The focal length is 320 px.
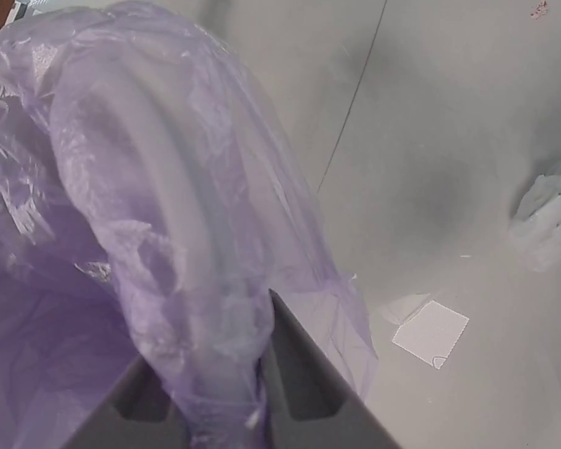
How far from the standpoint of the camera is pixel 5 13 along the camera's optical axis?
0.271 m

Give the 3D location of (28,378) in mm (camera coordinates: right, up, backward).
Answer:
(-140, -101, -150)

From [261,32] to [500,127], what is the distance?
0.430m

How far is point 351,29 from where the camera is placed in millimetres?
422

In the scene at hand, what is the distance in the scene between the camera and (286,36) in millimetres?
487

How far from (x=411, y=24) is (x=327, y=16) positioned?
0.473ft

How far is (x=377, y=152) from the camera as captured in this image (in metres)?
0.410

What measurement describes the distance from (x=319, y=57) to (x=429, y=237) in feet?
1.011

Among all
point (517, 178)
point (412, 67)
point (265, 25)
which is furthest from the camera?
point (265, 25)

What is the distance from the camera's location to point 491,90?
12.89 inches

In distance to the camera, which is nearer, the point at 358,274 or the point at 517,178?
the point at 517,178

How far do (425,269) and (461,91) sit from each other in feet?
0.714

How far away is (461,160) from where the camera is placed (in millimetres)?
353

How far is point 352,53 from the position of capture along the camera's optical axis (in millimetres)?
423

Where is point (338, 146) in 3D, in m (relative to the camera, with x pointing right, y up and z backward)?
(0.083, 0.107, -0.439)

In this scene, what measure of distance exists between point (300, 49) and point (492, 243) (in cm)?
39.7

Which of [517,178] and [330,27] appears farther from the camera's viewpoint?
[330,27]

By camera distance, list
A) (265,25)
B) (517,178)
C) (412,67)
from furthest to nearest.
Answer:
(265,25)
(412,67)
(517,178)

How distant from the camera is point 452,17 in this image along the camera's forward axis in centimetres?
34.3

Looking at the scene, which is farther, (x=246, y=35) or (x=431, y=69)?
(x=246, y=35)

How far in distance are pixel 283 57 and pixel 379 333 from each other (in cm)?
44.3

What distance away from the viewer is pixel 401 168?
0.394 meters

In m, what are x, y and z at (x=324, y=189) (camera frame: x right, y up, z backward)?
(0.062, 0.049, -0.450)
